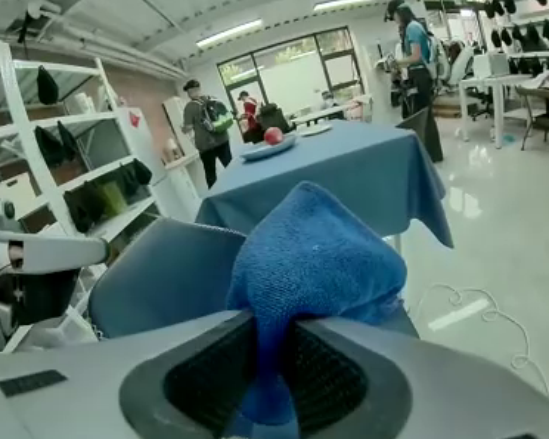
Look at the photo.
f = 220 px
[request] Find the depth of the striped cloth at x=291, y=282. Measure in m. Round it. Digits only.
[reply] striped cloth not visible
[request] Compute the depth of the cloth at x=310, y=254 in camera coordinates. Measure in m. Round it. Digits only.
[reply] 0.11
[request] Compute the depth of the spot at pixel x=444, y=266 in camera coordinates. Measure in m. Round it. Digits only.
[reply] 1.00
